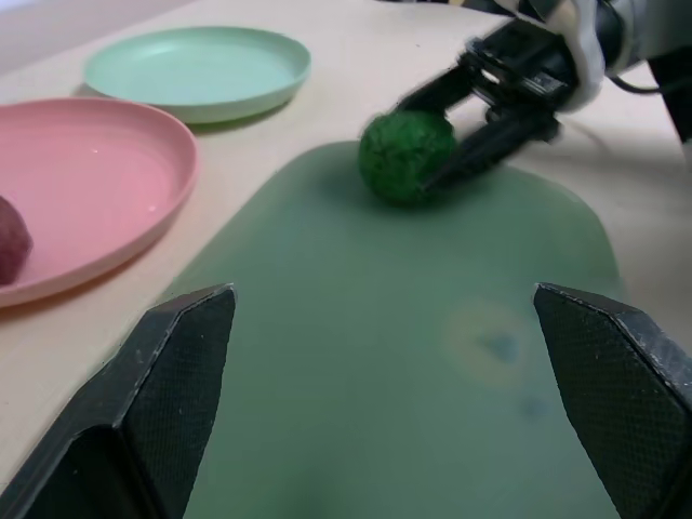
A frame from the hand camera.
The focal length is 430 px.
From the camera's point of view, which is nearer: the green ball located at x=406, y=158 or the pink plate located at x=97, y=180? The green ball.
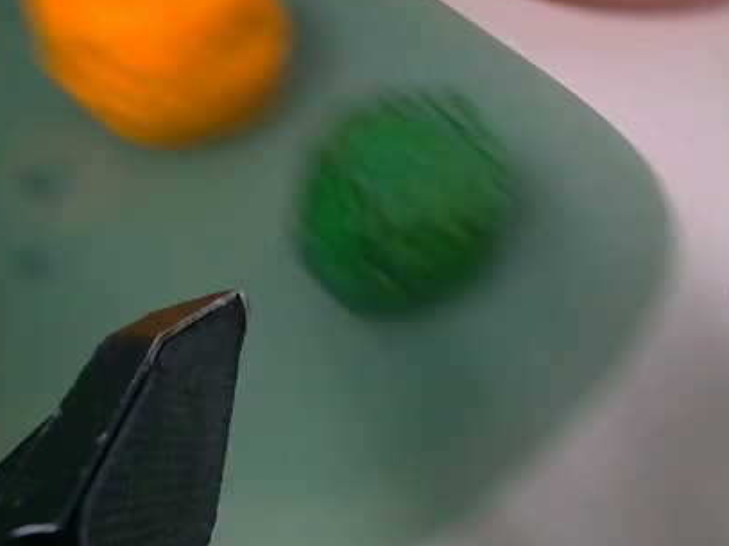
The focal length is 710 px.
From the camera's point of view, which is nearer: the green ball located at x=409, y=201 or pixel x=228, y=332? Pixel x=228, y=332.
